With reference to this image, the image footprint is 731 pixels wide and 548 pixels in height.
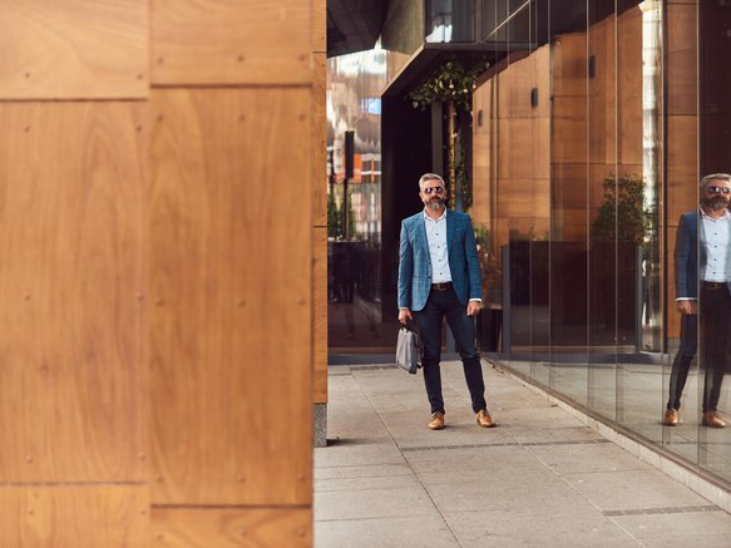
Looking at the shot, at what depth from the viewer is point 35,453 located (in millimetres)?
4519

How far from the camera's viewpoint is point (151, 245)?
14.4 feet

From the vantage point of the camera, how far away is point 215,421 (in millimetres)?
4398

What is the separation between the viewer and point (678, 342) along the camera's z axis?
7.95 metres

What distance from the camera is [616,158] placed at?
9.73 m

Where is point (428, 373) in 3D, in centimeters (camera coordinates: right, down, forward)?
(49, 77, 1044)

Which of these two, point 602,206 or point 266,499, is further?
point 602,206

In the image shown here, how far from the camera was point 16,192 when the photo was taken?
448cm

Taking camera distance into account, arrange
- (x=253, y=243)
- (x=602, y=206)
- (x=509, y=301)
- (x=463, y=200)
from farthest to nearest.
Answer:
(x=463, y=200), (x=509, y=301), (x=602, y=206), (x=253, y=243)

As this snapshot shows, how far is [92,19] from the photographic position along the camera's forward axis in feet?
14.6

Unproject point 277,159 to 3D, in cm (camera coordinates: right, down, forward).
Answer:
(-29, -37, 437)

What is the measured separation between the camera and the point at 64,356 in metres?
4.50

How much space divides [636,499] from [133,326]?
391cm

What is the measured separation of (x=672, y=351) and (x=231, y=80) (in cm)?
448

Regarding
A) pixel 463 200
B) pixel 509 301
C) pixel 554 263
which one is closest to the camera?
pixel 554 263

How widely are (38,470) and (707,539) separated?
11.2 feet

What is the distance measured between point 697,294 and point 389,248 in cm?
1065

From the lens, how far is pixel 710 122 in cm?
741

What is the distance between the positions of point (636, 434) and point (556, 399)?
2692 mm

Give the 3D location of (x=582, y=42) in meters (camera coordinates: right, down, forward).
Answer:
(1.77, -1.89, 10.92)

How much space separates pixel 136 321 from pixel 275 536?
2.79 feet

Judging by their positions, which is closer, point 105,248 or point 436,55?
point 105,248

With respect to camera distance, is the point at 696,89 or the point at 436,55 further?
the point at 436,55
